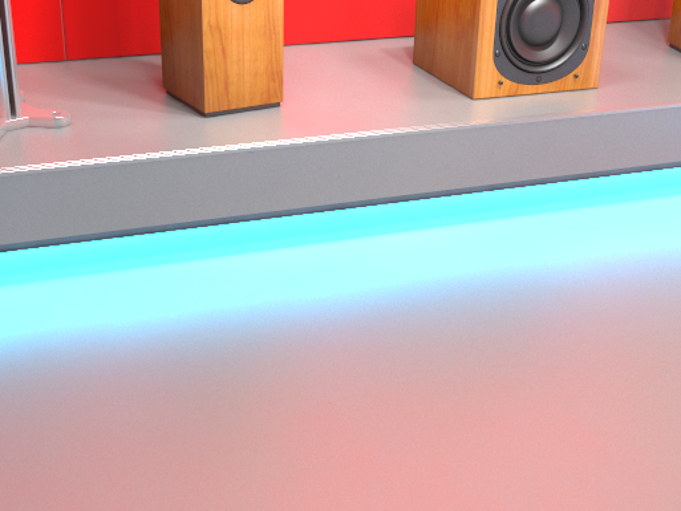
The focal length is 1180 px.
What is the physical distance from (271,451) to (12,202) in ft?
2.72

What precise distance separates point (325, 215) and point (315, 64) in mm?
505

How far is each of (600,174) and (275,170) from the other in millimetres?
1026

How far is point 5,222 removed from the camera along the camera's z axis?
2387 millimetres

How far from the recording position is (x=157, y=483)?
1.83 metres

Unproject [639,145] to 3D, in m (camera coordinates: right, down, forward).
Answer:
(0.74, -0.27, 2.92)

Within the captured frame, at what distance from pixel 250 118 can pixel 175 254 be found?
36cm

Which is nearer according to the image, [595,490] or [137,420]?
[595,490]

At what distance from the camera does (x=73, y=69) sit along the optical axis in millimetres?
3037

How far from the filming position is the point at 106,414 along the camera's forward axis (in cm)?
201

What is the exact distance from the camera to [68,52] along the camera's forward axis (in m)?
3.10

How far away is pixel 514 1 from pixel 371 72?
44cm

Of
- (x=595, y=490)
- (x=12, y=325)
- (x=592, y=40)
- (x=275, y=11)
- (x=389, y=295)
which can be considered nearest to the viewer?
(x=595, y=490)

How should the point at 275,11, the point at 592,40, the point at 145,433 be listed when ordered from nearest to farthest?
the point at 145,433
the point at 275,11
the point at 592,40

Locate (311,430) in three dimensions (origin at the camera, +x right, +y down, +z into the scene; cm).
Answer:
(-5, 30, 198)

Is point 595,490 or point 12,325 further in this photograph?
point 12,325

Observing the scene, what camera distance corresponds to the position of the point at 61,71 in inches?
119

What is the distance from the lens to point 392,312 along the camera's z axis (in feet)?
7.84

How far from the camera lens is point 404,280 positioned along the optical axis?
253cm

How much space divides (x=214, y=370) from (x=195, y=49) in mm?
851

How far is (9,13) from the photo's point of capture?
99.2 inches

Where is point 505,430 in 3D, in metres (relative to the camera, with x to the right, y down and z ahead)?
(0.28, 0.30, 1.99)
